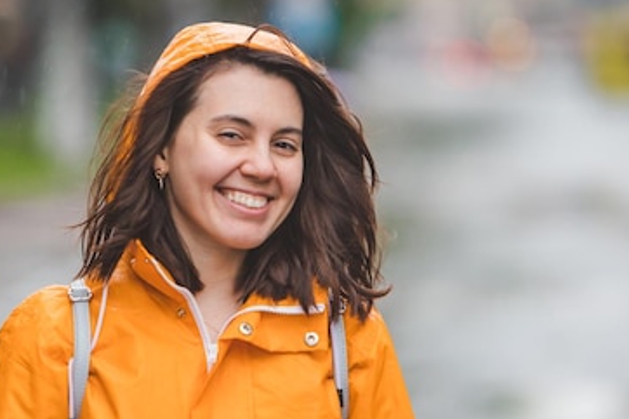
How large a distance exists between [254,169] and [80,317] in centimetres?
37

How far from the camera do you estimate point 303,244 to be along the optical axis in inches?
129

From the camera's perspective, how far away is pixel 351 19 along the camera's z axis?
2516 inches

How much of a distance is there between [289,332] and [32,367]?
416 millimetres

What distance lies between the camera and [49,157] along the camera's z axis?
2745 centimetres

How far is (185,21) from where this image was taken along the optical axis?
42.1 meters

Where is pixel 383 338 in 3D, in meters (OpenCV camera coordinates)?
(0.11, 0.21, 3.22)

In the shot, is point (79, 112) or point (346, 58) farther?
point (346, 58)

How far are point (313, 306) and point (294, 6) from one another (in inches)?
1923

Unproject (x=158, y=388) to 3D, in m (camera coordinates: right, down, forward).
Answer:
(-0.24, 0.28, 3.03)

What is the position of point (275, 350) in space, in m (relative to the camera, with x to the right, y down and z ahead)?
(-0.06, 0.22, 3.07)

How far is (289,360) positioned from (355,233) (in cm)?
35

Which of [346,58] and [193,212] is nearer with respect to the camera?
[193,212]

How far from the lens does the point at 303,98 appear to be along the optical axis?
3.24 meters

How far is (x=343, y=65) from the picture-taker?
216 ft

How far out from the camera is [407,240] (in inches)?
726

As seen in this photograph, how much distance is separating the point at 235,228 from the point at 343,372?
11.5 inches

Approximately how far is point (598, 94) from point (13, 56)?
83.5ft

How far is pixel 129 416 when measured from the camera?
9.92 feet

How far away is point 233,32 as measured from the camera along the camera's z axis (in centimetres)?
314

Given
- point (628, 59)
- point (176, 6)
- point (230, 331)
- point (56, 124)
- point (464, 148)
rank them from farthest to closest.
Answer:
point (628, 59) → point (176, 6) → point (464, 148) → point (56, 124) → point (230, 331)

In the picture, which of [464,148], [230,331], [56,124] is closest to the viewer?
[230,331]
